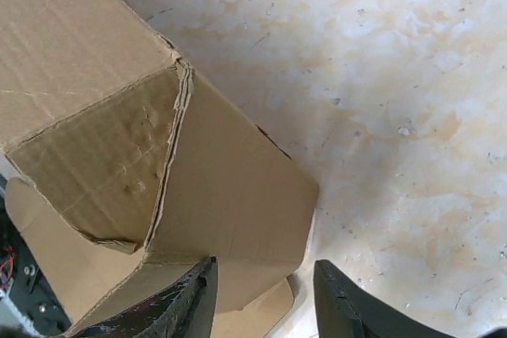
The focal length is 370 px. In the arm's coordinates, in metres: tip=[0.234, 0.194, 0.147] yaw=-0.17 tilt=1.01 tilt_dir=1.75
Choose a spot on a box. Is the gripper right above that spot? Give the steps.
Box: pixel (60, 87)
Spot straight below the gripper: (350, 254)
Gap right in the picture ≈ -0.057 m
Gap up in the picture ≈ 0.067 m
Picture right, in the arm's axes = (cos(yaw), sin(yaw)) = (cos(-0.17), sin(-0.17)) = (0.986, -0.169)
Picture up, in the arm's axes = (-sin(yaw), cos(yaw)) = (0.169, 0.986)
Move = gap right * picture right + gap up * picture up = -0.057 * (0.986, -0.169) + 0.067 * (0.169, 0.986) = (-0.045, 0.076) m
Goal = tip + move = (0.234, 0.194) + (-0.045, 0.076) = (0.189, 0.270) m
Length of the move = sqrt((-0.045)^2 + 0.076^2) = 0.088 m
Lined up (within 0.02 m)? 0.088 >= 0.02, so no
